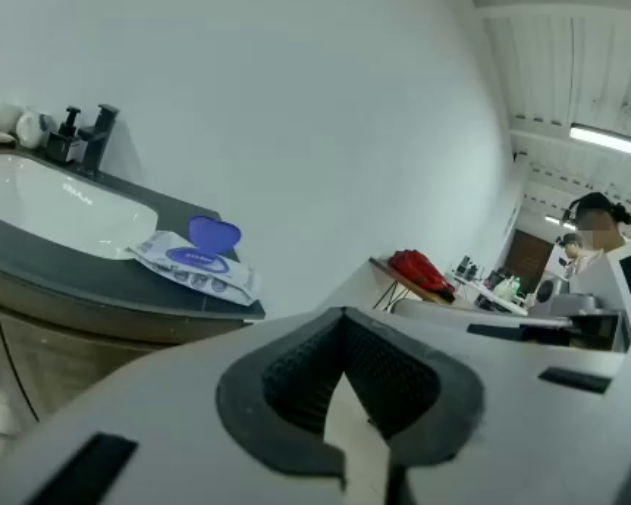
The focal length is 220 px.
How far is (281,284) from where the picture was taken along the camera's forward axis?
40.55 inches

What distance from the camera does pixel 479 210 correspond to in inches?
86.01

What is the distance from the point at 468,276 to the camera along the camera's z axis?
219.5 cm

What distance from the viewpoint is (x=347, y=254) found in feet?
3.872

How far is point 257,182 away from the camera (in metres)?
0.734

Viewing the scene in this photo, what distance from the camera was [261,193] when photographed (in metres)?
0.761

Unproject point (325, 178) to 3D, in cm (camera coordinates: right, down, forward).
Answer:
(3.7, -30.3, 87.1)

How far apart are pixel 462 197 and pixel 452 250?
24.81 inches

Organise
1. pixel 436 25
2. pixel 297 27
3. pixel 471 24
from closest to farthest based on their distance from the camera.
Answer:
1. pixel 297 27
2. pixel 436 25
3. pixel 471 24

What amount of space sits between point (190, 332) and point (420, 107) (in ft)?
4.419

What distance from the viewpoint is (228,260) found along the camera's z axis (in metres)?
0.415

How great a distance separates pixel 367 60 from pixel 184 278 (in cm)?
99.0

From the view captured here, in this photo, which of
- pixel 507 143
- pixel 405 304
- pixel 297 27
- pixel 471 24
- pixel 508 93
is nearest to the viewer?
pixel 405 304

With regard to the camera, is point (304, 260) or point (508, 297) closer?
point (304, 260)

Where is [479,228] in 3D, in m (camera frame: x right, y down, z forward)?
(2.116, -0.233, 2.437)

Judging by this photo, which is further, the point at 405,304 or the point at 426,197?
the point at 426,197

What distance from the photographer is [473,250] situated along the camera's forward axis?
8.706 ft

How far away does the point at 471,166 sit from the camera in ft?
5.288

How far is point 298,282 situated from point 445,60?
1559mm

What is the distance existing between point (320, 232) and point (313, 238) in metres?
0.043

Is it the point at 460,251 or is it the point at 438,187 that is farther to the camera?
the point at 460,251

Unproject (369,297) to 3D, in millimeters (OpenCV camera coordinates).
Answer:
(365, 318, 1528)

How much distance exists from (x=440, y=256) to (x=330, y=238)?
1496 millimetres
